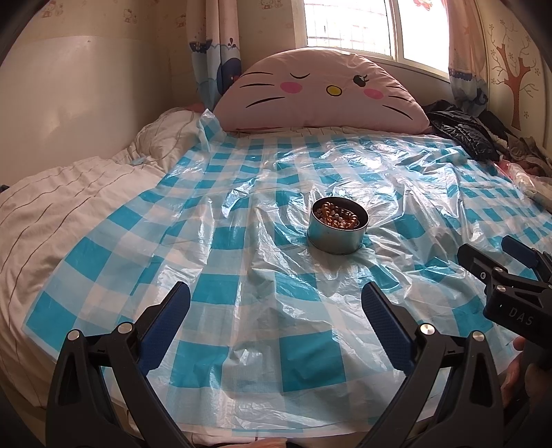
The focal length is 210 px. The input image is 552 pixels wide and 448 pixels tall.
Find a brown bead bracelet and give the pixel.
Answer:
(340, 216)

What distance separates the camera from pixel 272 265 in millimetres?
292

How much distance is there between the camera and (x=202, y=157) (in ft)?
2.08

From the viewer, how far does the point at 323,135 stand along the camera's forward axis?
0.85 metres

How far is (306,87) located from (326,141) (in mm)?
298

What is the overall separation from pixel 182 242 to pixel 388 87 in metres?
1.11

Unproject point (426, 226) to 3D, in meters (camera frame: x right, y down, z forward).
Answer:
(0.278, 0.003, 0.315)

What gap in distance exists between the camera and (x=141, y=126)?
791mm

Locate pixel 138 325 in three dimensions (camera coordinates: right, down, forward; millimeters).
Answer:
(-55, 41, 66)

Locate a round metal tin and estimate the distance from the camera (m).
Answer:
(336, 238), 0.307 m

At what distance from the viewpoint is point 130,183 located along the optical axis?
385 millimetres

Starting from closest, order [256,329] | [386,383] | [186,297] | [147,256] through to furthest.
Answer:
1. [186,297]
2. [386,383]
3. [256,329]
4. [147,256]

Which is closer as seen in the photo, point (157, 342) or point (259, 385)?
point (157, 342)

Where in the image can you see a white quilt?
(69, 193)

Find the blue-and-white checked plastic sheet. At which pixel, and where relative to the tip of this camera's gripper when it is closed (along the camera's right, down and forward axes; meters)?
(242,262), offset (-0.048, 0.022, 0.180)

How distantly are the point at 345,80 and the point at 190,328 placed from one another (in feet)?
3.51

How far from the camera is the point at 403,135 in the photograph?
0.80 meters

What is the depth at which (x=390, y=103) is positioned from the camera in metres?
0.78

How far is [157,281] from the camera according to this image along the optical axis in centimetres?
23.4

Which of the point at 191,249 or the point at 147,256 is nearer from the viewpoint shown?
the point at 147,256

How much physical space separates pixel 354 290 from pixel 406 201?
0.25 meters
